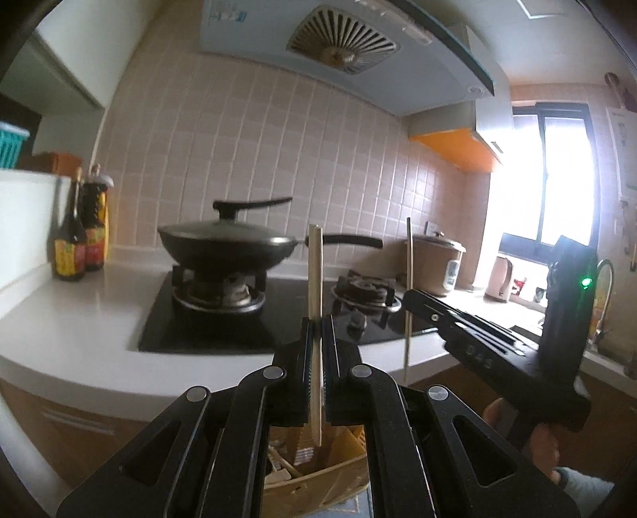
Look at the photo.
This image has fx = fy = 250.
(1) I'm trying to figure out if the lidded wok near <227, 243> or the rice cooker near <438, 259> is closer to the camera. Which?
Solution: The lidded wok
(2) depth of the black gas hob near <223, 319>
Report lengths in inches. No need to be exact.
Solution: About 17 in
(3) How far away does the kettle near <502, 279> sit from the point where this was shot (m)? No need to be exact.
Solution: About 1.02 m
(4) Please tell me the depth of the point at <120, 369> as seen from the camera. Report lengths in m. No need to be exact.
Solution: About 0.21 m
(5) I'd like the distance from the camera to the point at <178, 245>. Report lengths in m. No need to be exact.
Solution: About 0.39 m
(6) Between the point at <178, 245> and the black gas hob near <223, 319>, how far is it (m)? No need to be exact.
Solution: About 0.16 m
